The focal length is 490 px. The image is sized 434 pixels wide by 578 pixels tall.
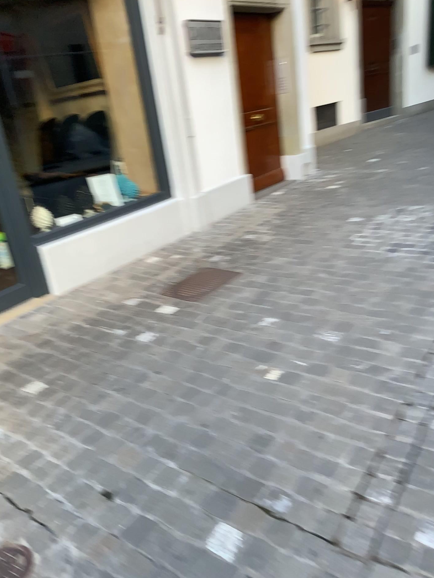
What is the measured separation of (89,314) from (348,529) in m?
2.13

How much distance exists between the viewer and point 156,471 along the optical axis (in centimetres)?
181

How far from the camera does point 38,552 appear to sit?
1.55 meters

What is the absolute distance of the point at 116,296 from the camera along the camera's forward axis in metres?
3.39

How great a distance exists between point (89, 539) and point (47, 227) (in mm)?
2489

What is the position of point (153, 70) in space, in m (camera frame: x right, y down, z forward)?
(-0.52, -1.81, 4.03)

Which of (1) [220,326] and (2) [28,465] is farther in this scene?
(1) [220,326]

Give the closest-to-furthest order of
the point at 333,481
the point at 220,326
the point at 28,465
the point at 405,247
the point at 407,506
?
the point at 407,506 < the point at 333,481 < the point at 28,465 < the point at 220,326 < the point at 405,247

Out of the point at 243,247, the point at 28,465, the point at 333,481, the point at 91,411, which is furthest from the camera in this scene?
the point at 243,247

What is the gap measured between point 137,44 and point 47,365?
2.81 meters

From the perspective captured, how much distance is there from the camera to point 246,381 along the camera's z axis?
229 cm

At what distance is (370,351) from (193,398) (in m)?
0.88

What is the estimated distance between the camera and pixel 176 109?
4.21 meters

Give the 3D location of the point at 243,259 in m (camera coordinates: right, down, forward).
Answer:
(0.21, -0.23, 3.76)

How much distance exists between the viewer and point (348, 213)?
4.50m

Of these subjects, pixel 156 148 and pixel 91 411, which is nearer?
pixel 91 411

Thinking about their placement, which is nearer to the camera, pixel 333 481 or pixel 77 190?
pixel 333 481

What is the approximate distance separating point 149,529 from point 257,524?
0.35 m

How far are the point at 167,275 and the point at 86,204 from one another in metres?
1.16

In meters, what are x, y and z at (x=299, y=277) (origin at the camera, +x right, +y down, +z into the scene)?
(0.55, -0.07, 3.29)

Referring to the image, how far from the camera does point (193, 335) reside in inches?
109

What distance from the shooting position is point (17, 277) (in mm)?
3392

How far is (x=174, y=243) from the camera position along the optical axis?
4.34 meters
